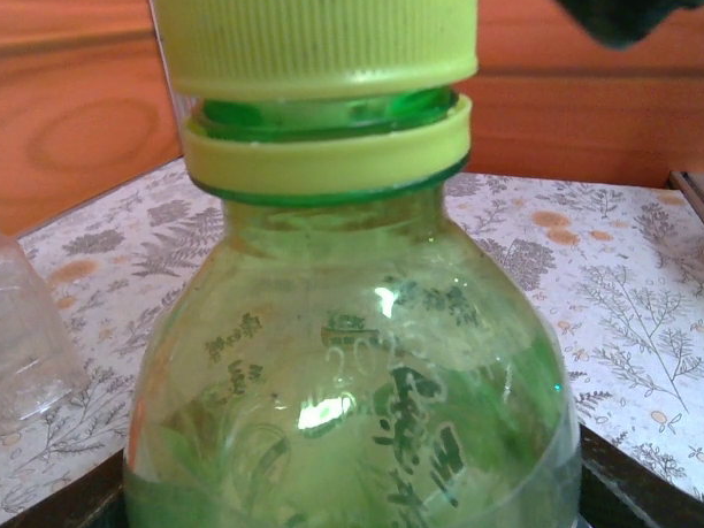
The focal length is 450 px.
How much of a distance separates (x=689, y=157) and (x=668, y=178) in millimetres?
33

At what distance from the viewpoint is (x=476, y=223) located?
0.48m

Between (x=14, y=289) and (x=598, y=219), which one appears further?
(x=598, y=219)

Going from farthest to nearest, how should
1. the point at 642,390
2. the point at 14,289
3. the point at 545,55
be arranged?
the point at 545,55 > the point at 642,390 > the point at 14,289

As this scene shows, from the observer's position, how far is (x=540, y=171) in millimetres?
623

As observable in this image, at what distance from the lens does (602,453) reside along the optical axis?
6.5 centimetres

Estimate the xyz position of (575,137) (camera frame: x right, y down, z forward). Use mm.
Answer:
(297, -168, 587)

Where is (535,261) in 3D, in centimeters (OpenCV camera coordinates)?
(16.8, -0.2, 40.8)

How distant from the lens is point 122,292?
0.40m

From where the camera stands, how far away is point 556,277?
384 millimetres

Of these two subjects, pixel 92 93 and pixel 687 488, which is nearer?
pixel 687 488

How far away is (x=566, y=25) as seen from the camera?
52.8 centimetres

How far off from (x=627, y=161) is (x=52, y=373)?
66.3 cm

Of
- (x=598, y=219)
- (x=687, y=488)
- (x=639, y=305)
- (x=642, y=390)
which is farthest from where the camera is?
(x=598, y=219)

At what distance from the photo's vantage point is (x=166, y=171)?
671 mm

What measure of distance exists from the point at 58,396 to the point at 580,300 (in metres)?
0.38

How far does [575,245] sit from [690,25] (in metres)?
0.31

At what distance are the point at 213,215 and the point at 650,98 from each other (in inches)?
21.64

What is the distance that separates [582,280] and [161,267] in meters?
0.38

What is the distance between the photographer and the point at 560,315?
0.34m

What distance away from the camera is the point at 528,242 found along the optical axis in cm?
44.0

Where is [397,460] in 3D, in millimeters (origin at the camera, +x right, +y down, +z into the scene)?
(5, 20, 44)

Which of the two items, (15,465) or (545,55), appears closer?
(15,465)
